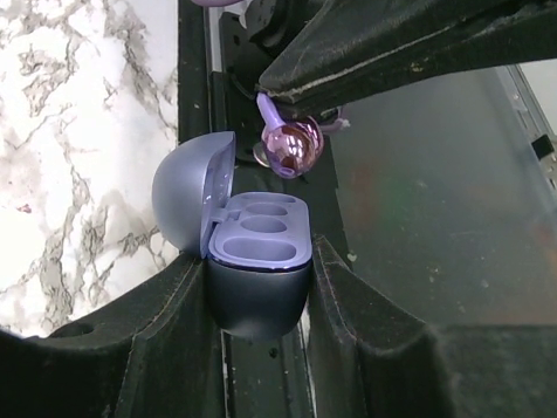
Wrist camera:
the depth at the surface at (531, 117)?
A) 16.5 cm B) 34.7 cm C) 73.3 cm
C)

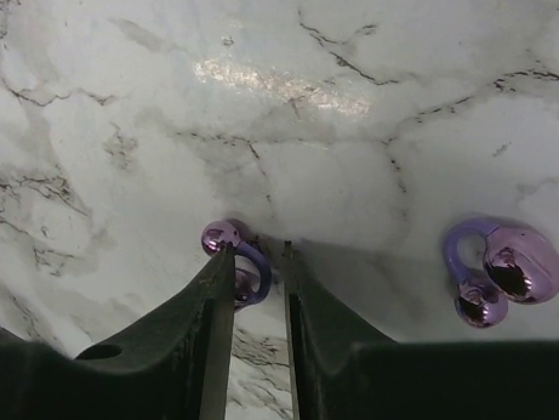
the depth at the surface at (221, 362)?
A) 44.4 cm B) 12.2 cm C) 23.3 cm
B)

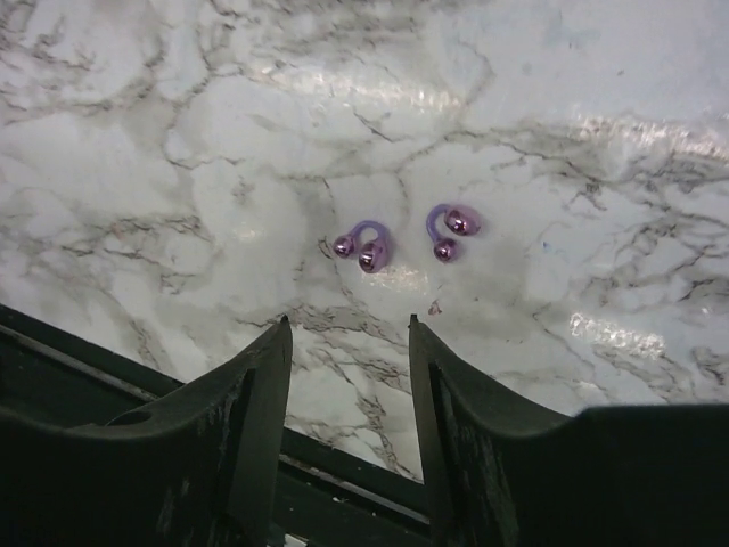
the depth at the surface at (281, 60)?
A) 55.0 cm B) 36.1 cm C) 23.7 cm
C)

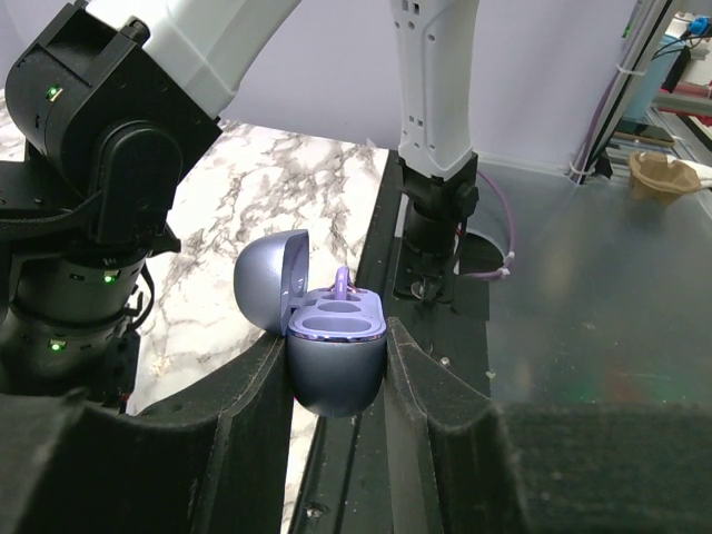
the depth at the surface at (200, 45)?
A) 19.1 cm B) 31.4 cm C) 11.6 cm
A)

